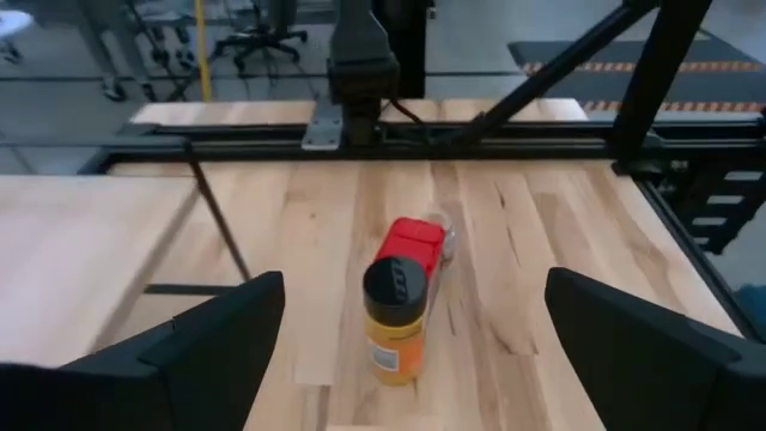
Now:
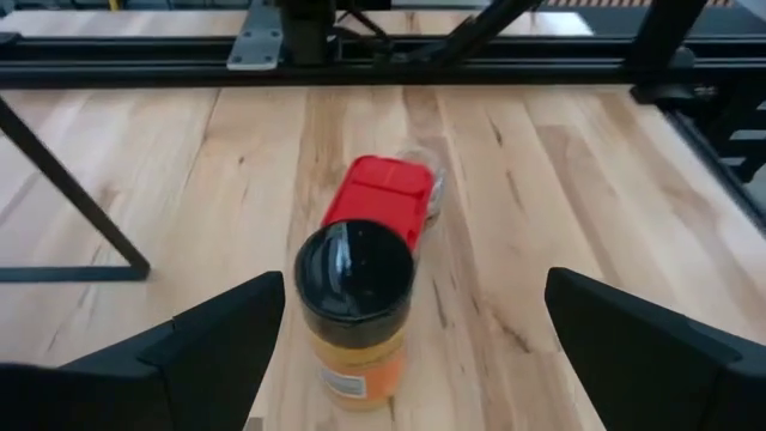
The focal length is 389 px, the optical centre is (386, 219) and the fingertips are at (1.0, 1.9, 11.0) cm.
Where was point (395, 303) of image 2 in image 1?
[420, 298]
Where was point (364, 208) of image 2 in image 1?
[400, 250]
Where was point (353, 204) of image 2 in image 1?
[394, 247]
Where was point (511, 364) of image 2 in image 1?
[499, 361]
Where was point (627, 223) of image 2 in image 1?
[596, 268]
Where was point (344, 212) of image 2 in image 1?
[388, 252]
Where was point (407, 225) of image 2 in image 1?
[427, 261]
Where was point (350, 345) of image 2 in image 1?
[391, 324]
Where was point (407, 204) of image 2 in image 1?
[427, 249]
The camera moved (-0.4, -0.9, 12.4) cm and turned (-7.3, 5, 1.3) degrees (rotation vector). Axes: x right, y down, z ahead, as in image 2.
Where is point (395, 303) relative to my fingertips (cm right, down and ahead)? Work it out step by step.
Match in image 1: (420, 298)
Lens distortion: small
Without the rotation = (420, 298) rotated by (7.3, -5, -1.3) degrees = (387, 247)
Disparity in y = 247 − 303 = -56 px
Pixels from centre = 247 − 219 = 28 px
Depth = (focal length × move down − pixels from centre × move ahead) / disparity = (389 × (-0.9) − 28 × 12.4) / (-56) = (-350.1 − 347.2) / (-56) = -697.3 / (-56) = 12.5 cm
Right of the camera = (x − centre x) × depth / focal length = (395 − 386) × 12.5 / 389 = 0.3 cm
Down from the camera = (y − centre y) × depth / focal length = (303 − 219) × 12.5 / 389 = 2.7 cm
From the fingertips = (right, down, depth) − fingertips = (0.3, 2.7, 12.5) − (1.0, 1.9, 11.0) = (-0.7, 0.8, 1.5) cm
Between the fingers? maybe
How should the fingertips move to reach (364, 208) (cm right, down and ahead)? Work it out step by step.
Match in image 1: (400, 250)
Lens distortion: small
Without the rotation = (400, 250) rotated by (7.3, -5, -1.3) degrees = (366, 200)
Disparity in y = 200 − 208 = -8 px, too small to triangulate
Depth by eye ≈ 19.6 cm
Right of the camera = (x − centre x) × depth / focal length = (364 − 386) × 19.6 / 389 = -1.1 cm
Down from the camera = (y − centre y) × depth / focal length = (208 − 219) × 19.6 / 389 = -0.6 cm
From the fingertips = (right, down, depth) − fingertips = (-1.1, -0.6, 19.6) − (1.0, 1.9, 11.0) = (-2.1, -2.5, 8.6) cm
Between the fingers? no
